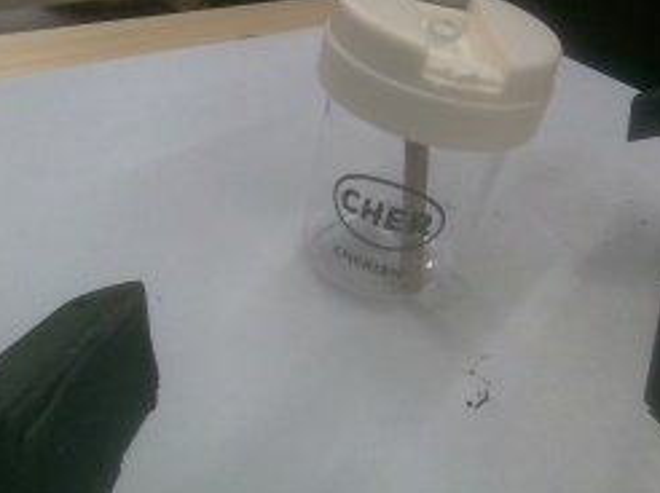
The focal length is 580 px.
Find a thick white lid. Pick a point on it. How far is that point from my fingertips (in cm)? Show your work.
Where the fingertips would meet: at (396, 304), depth: about 11.2 cm
Thick white lid: at (435, 71), depth: about 17.0 cm
Forward = object depth - fingertip depth = 17.0 - 11.2 = 5.8 cm
Right of the fingertips: about 1.7 cm
Down from the fingertips: about -6.5 cm
Total distance = sqrt(forward^2 + right^2 + down^2) = sqrt(5.8^2 + 1.7^2 + (-6.5)^2) = 8.9 cm
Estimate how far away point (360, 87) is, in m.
0.182
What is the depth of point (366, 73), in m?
0.179
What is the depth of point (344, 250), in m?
0.231
